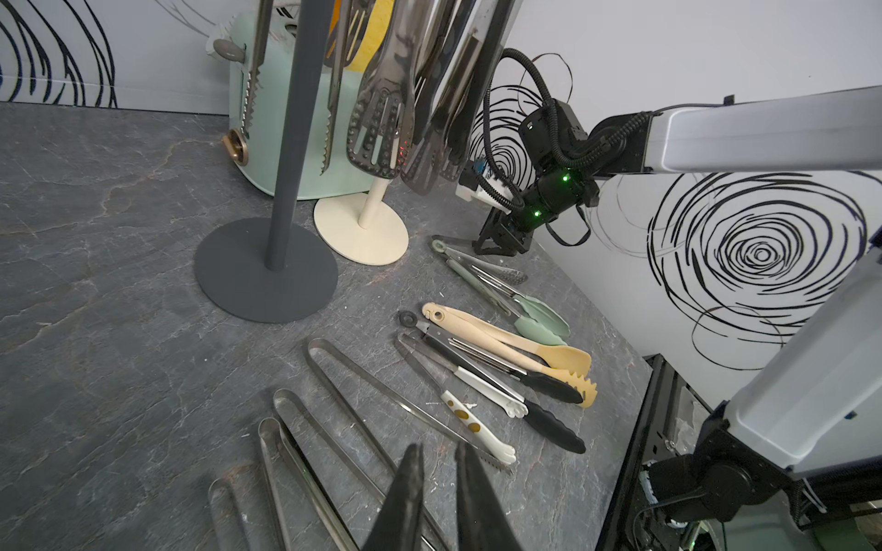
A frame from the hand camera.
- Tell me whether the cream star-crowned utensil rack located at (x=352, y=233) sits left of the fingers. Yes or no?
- Yes
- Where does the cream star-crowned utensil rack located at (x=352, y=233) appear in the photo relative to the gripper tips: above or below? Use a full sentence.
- In the photo, the cream star-crowned utensil rack located at (x=352, y=233) is above the gripper tips.
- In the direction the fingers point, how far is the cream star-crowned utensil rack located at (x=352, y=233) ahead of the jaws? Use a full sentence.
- Looking down the gripper's axis, the fingertips are behind the cream star-crowned utensil rack located at (x=352, y=233) by 35 centimetres.
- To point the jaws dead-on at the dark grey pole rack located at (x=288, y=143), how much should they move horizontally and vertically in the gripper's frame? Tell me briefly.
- It's 12 centimetres to the left and 7 centimetres up.
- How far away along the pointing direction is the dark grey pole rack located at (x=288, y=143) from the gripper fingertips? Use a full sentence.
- The axial distance from the jaws to the dark grey pole rack located at (x=288, y=143) is 20 centimetres.
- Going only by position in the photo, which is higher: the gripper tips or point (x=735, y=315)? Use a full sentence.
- In the photo, point (x=735, y=315) appears higher than the gripper tips.
